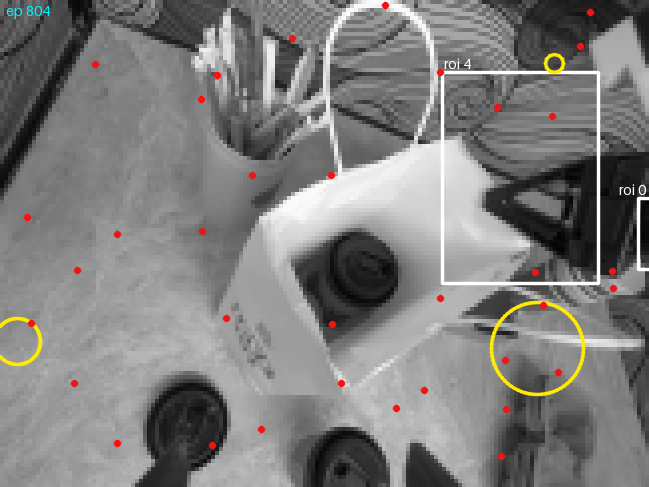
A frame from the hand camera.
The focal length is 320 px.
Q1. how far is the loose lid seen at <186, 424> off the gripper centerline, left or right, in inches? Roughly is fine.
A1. 5 to the left

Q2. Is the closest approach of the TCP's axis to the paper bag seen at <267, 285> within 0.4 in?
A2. nope

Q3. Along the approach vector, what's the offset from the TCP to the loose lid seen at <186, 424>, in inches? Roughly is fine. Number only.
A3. 7

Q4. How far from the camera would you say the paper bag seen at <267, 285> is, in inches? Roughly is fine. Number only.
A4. 9

